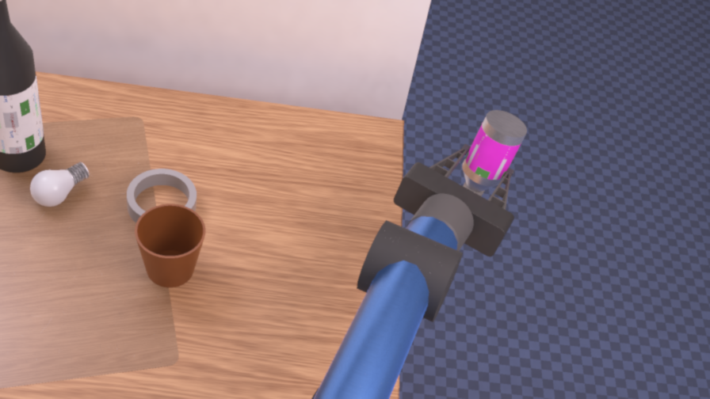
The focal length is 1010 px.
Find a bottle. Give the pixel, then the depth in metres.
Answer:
(493,150), 1.357 metres

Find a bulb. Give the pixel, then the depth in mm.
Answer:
[56,184], 1359 mm

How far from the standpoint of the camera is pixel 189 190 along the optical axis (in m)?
1.41

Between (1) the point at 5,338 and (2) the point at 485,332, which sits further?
(2) the point at 485,332

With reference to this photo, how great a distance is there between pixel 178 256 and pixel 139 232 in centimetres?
7.0

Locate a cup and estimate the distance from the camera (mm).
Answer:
[169, 240], 1353 mm

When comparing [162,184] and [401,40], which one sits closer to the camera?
[162,184]

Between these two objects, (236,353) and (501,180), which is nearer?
(236,353)

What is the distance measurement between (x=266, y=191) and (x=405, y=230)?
1.180 feet

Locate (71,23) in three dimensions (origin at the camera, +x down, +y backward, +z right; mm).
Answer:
(-280, -1601, -450)

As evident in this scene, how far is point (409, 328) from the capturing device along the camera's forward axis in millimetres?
1061

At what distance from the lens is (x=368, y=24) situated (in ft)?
5.17

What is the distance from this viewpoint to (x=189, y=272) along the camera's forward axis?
1321mm

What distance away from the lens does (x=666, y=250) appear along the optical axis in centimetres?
251.6

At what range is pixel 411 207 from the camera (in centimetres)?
128.7

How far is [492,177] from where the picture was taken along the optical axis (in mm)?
1385

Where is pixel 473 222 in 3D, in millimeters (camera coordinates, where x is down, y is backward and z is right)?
(28, -1254, 148)

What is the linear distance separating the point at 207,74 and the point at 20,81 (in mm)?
415

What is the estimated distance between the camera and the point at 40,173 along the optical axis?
1.37 m

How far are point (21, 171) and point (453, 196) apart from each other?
61.8 centimetres
